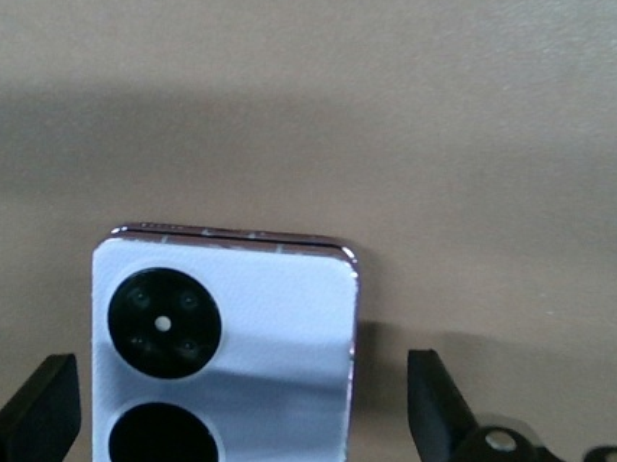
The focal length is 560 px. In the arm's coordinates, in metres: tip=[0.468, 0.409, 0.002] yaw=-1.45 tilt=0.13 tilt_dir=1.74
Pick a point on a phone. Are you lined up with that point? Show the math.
Phone: at (227, 381)
Spot straight below the gripper: (244, 363)
Error right in the picture ≈ -0.002 m
Error up in the picture ≈ 0.003 m
Picture right, in the arm's axes = (cos(yaw), sin(yaw)) = (cos(-1.45), sin(-1.45)) = (0.121, -0.993)
Picture up, in the arm's axes = (-sin(yaw), cos(yaw)) = (0.993, 0.121)
Move = error right × picture right + error up × picture up = -0.002 × (0.121, -0.993) + 0.003 × (0.993, 0.121) = (0.003, 0.002) m
Target = tip + move = (0.468, 0.409) + (0.003, 0.002) = (0.471, 0.411) m
Length of the move = √(0.003² + 0.002²) = 0.004 m
Lined up (within 0.02 m)? 0.004 < 0.02, so yes
